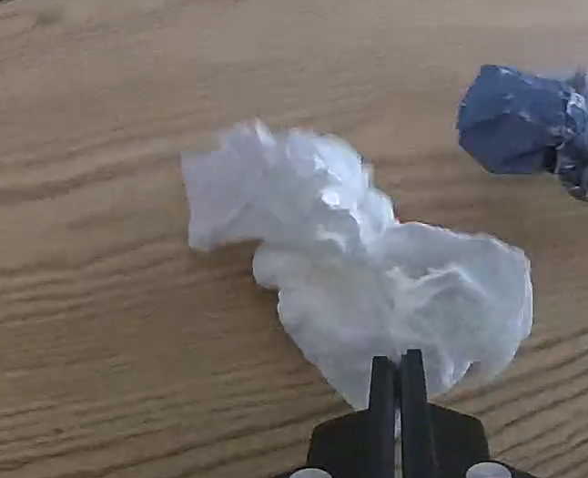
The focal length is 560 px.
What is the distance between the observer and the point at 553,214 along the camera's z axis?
0.196 m

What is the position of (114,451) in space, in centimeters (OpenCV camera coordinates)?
(-5.4, 6.0, 14.8)

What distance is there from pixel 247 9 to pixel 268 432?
0.227 metres

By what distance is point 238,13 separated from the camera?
0.941 feet

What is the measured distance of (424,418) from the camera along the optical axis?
0.096 m

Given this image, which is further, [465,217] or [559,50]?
[559,50]

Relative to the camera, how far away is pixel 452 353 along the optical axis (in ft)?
0.432

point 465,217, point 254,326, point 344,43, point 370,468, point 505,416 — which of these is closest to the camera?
point 370,468

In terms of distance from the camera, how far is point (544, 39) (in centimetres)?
27.4

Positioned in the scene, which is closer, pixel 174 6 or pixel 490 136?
pixel 490 136

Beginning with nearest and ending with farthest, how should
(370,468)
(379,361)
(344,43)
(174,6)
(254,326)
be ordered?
(370,468) < (379,361) < (254,326) < (344,43) < (174,6)

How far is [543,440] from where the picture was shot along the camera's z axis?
14.4cm

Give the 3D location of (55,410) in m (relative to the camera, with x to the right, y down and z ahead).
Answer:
(-0.075, 0.051, 0.155)

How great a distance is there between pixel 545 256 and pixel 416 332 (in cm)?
8.0

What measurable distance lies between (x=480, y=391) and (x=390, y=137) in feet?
0.367

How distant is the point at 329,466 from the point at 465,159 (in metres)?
0.158

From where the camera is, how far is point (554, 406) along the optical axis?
0.150m

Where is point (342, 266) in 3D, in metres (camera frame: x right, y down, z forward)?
(0.013, 0.007, 0.151)

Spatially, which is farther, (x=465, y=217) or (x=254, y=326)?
(x=465, y=217)

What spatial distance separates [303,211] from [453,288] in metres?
0.048

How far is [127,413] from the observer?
0.155 metres

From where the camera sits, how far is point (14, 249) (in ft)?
0.634

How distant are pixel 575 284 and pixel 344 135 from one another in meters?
0.108
